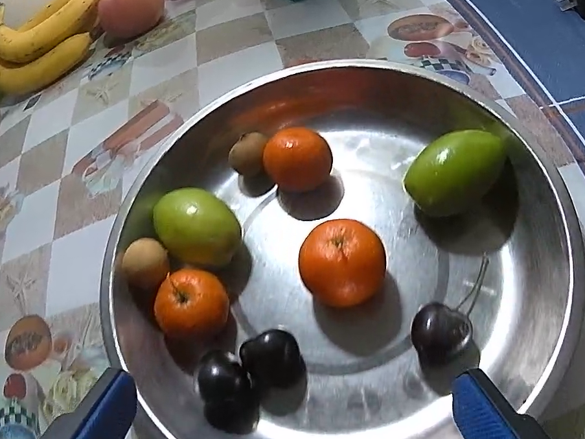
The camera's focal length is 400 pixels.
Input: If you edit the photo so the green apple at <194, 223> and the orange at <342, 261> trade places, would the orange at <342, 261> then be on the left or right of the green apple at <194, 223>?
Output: left
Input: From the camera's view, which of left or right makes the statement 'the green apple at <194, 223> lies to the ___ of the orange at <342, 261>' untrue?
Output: right
